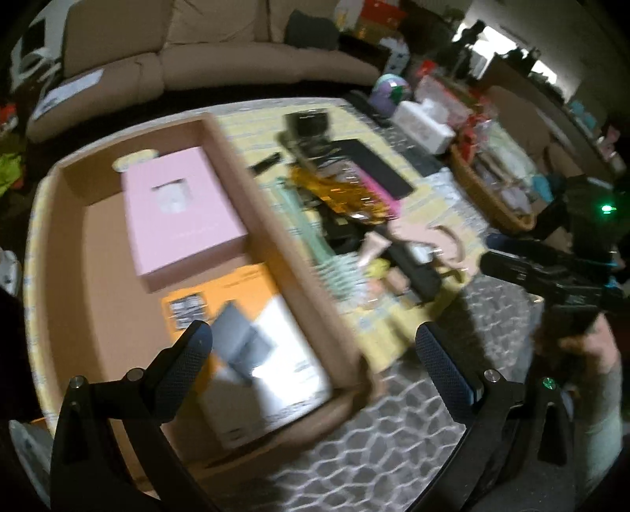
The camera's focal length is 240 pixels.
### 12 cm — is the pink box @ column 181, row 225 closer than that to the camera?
Nope.

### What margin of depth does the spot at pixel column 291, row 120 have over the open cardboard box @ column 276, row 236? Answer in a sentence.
Relative to the camera, the spot at pixel column 291, row 120 is deeper than the open cardboard box @ column 276, row 236 by 17.3 cm.

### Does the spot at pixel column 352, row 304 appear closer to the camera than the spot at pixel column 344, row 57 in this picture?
Yep.

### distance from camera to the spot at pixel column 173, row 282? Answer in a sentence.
In camera coordinates, the spot at pixel column 173, row 282 has a depth of 22.5 cm.

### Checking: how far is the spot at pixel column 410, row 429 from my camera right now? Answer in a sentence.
Measured from the camera, the spot at pixel column 410, row 429 is 21.2 cm away.

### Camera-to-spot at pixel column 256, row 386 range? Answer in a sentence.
The scene depth at the spot at pixel column 256, row 386 is 16.8 cm.

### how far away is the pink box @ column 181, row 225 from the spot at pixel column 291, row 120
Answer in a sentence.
The Euclidean distance from the spot at pixel column 291, row 120 to the pink box @ column 181, row 225 measures 26.0 cm.

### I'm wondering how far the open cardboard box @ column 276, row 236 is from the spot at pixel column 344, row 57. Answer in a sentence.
The Euclidean distance from the spot at pixel column 344, row 57 to the open cardboard box @ column 276, row 236 measures 155.1 cm.

